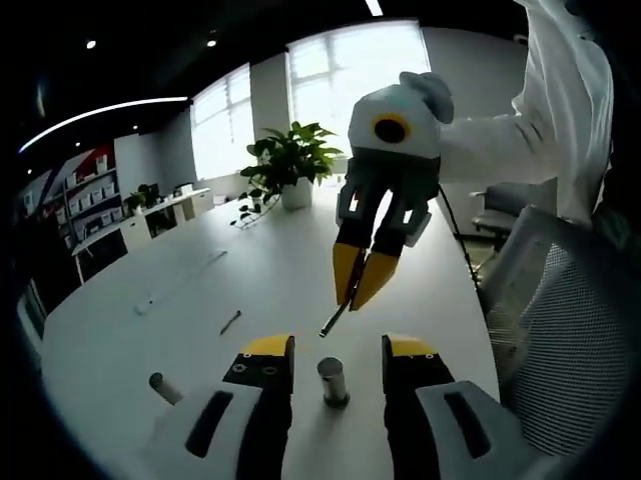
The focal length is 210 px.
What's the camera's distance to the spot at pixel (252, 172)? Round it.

It's 74 centimetres away.

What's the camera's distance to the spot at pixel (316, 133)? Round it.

It's 76 centimetres away.

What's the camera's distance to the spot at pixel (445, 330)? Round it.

It's 23 centimetres away.

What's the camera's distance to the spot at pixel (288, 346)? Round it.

It's 10 centimetres away.

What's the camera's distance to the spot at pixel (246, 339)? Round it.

It's 25 centimetres away.

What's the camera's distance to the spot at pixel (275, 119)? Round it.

It's 240 centimetres away.

